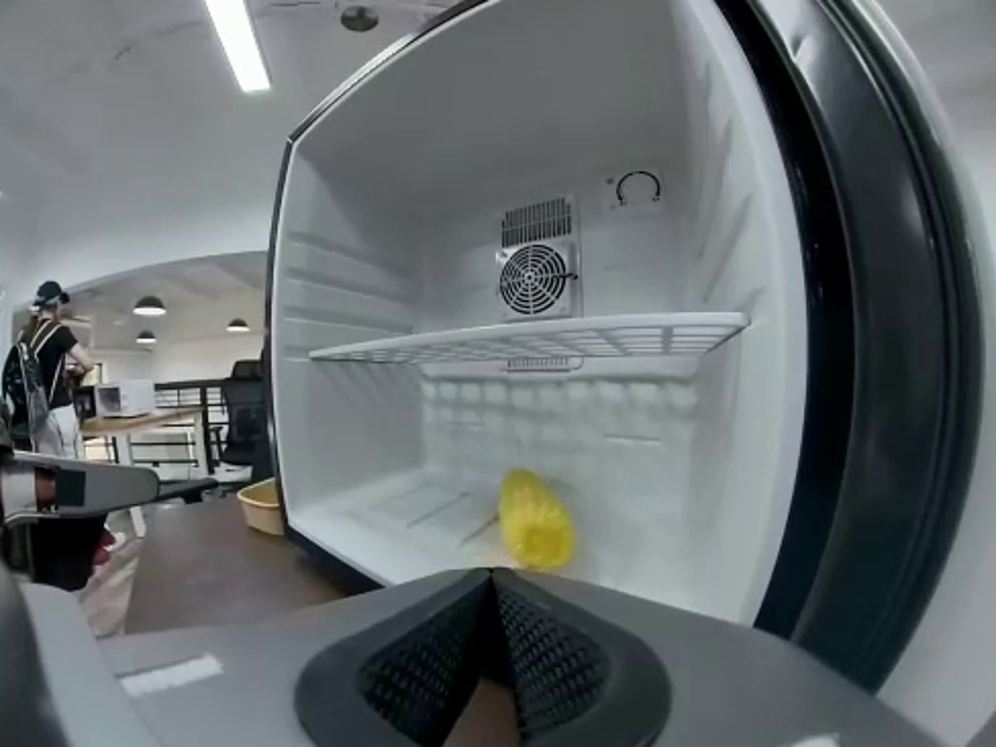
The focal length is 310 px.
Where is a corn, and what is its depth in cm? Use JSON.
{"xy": [539, 521], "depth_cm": 19.0}
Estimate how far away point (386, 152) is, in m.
0.271
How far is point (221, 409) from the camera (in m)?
2.391
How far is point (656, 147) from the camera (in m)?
0.244
